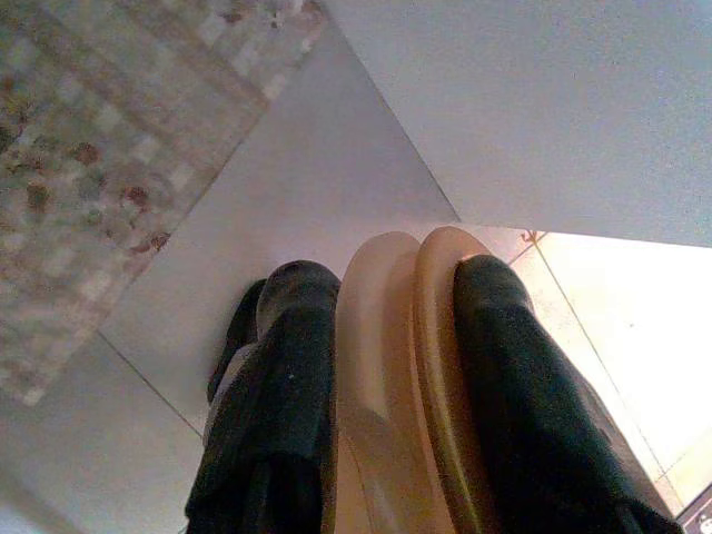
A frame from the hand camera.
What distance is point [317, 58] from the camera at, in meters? 0.592 m.
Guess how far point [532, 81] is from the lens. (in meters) 0.349 m.
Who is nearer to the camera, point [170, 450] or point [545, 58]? Point [545, 58].
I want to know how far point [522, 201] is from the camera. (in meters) 0.491 m.
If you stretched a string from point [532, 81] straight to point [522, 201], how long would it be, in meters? 0.165 m.
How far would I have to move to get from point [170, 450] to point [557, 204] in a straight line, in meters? 0.584 m.
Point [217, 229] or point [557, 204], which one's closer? Point [557, 204].
